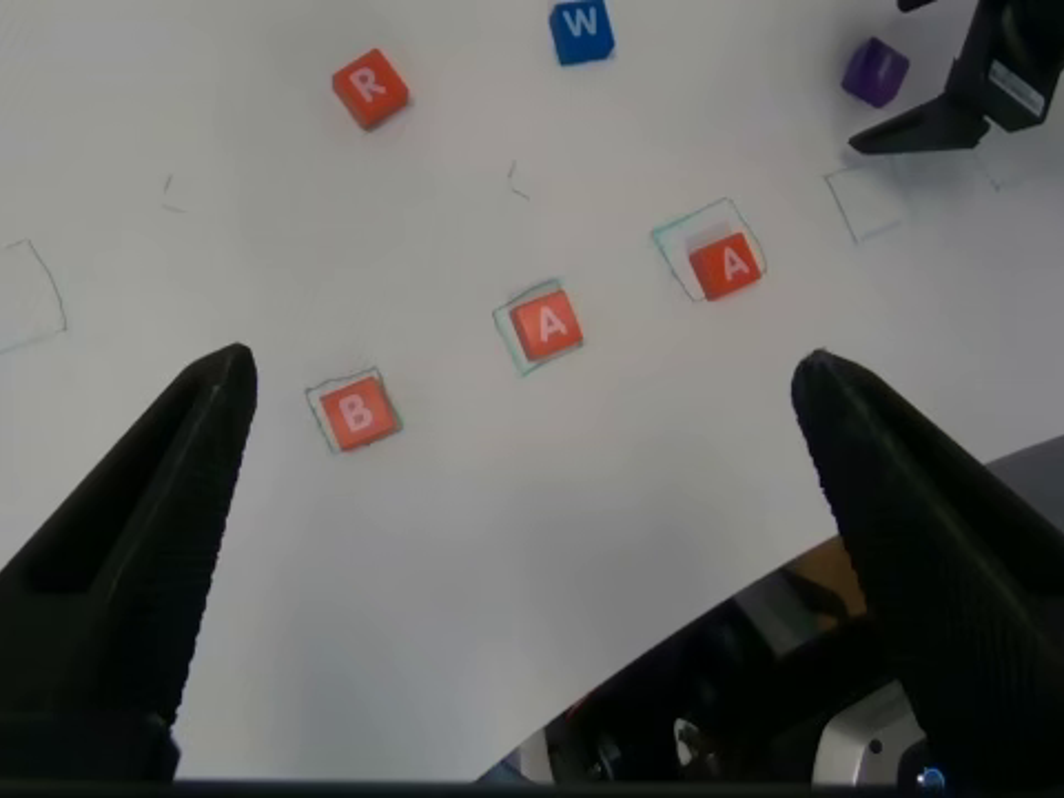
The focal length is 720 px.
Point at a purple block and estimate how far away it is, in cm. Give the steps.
Location: (878, 67)
Opposite edges: (851, 59), (900, 86)
Span in the image = sqrt((900 - 851)^2 + (86 - 59)^2) = 56 px
Actual span: about 3.4 cm
Depth = focal length * actual span / span in the image = 720 * 3.4 / 56 = 43.7 cm
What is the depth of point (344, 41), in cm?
39.4
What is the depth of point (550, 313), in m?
0.386
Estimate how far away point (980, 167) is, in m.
0.462
